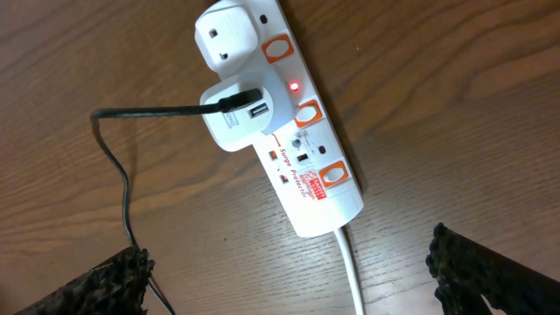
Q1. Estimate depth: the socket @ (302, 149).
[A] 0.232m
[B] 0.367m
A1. [A]

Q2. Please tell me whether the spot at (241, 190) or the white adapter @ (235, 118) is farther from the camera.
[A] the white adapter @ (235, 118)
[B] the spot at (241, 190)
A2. [B]

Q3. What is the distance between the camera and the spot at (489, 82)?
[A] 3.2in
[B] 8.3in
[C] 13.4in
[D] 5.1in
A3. [B]

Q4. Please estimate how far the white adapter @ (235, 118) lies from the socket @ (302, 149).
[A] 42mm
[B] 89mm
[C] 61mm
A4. [C]

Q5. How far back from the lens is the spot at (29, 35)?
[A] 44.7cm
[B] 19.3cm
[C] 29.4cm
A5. [C]

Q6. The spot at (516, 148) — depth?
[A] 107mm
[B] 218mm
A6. [B]

